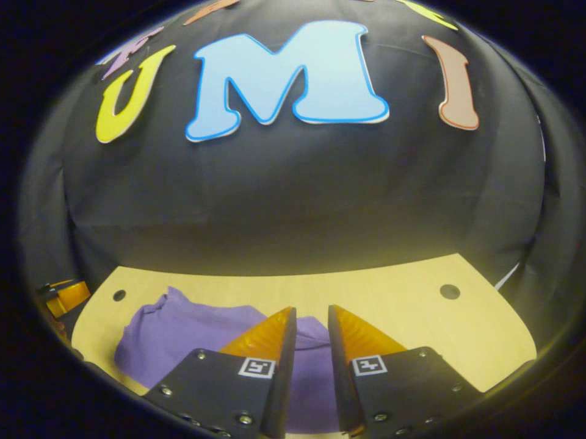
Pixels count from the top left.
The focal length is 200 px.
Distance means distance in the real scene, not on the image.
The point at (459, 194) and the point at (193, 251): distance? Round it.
about 63 cm

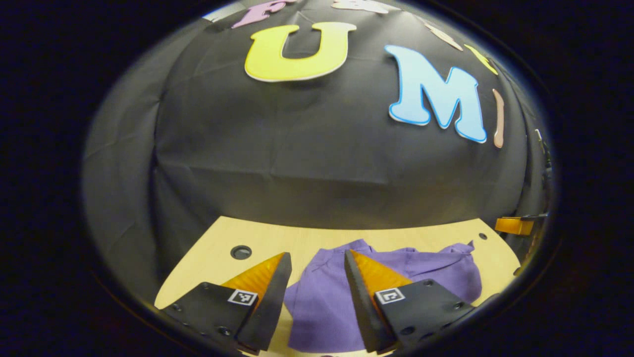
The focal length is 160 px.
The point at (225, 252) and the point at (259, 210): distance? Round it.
about 20 cm

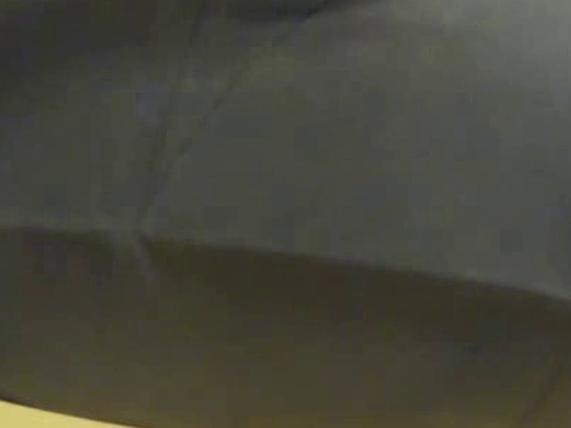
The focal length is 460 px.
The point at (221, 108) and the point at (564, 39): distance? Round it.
about 26 cm

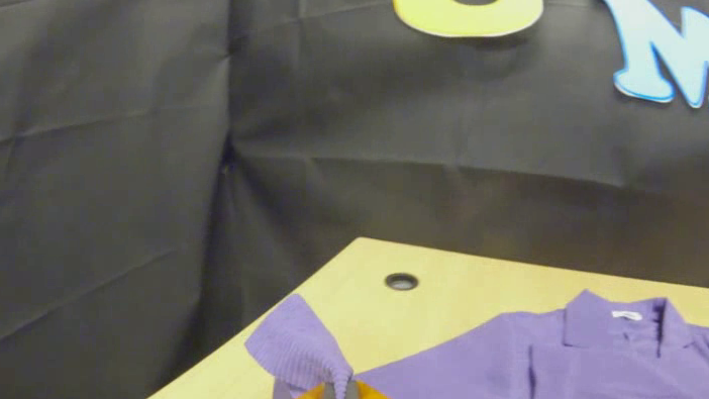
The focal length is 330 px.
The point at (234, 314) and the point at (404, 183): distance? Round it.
about 77 cm

